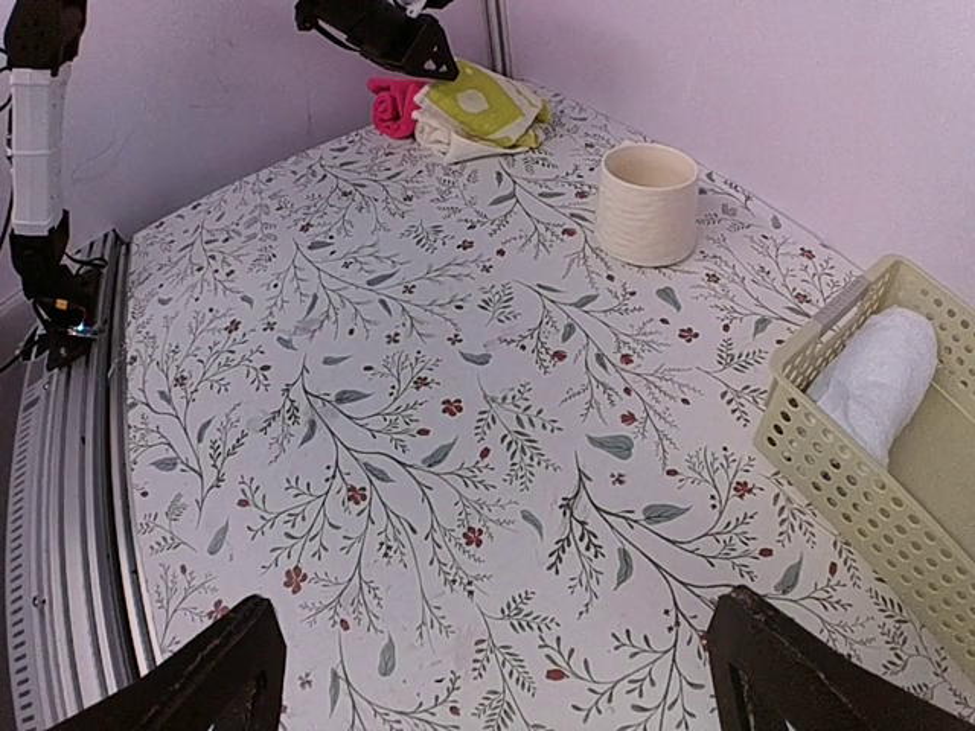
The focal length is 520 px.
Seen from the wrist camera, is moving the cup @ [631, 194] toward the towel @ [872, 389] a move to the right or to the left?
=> Right
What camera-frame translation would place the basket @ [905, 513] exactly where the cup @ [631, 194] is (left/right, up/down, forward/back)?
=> Left 11.1 centimetres, up 22.6 centimetres and forward 19.8 centimetres
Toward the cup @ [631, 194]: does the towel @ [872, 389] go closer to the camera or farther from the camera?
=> Farther
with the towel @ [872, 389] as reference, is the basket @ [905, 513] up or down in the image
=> Down
